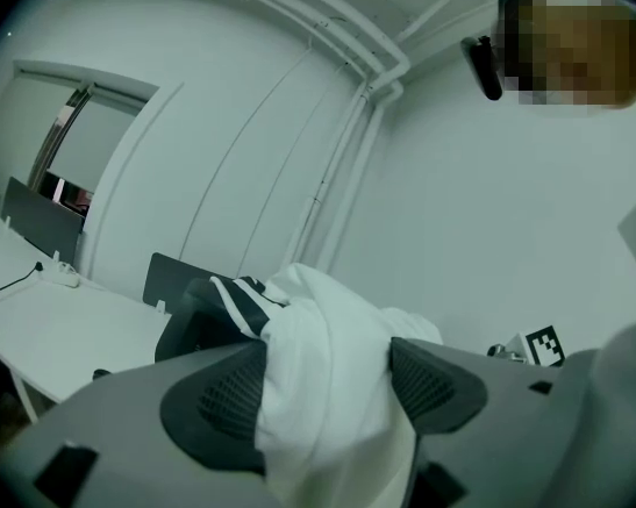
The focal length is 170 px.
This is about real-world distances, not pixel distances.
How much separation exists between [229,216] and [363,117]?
1254 millimetres

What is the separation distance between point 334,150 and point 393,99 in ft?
2.78

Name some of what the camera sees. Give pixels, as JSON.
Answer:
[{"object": "single chair", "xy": [198, 317]}]

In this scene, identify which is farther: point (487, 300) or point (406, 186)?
point (406, 186)

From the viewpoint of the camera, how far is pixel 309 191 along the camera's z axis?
3.136 feet

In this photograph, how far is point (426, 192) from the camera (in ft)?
2.88

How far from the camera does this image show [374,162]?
4.095 ft

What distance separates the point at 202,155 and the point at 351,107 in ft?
3.37

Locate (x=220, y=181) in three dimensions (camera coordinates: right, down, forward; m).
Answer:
(-0.500, -0.365, 0.805)

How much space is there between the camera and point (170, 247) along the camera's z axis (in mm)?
724

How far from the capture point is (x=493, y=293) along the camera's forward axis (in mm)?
468

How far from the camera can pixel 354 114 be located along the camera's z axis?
1.05 m

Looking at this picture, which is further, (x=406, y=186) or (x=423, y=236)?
(x=406, y=186)

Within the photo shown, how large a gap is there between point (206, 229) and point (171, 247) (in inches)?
7.62

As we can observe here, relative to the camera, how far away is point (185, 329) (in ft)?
0.46

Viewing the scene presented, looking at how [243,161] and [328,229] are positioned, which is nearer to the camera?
[243,161]

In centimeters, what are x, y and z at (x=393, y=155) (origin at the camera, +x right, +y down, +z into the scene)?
(59.5, -79.9, 122.3)

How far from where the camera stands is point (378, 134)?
1251mm
